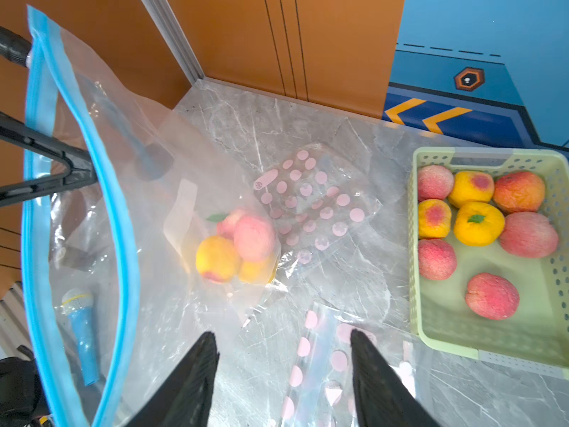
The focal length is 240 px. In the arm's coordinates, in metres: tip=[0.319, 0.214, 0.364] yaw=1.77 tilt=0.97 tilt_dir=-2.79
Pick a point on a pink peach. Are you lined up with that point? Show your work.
Pink peach: at (492, 297)
Spot straight below the gripper: (327, 347)
Offset right in the image: about 0.232 m
Offset up in the image: about 0.058 m
Image right, in the arm's axes = (cos(yaw), sin(yaw)) = (cos(1.77), sin(1.77)) = (-0.198, 0.980)
Image up, in the arm's axes = (-sin(yaw), cos(yaw)) = (-0.980, -0.198)
Move = offset right * image right + offset up * image up = 0.232 * (-0.198, 0.980) + 0.058 * (-0.980, -0.198) = (-0.103, 0.216) m
New position = tip + move = (0.319, 0.214) + (-0.103, 0.216) = (0.216, 0.430) m
Distance to move = sqrt((-0.103)^2 + 0.216^2) = 0.239 m
Lined up (within 0.02 m)? 0.239 >= 0.02, so no
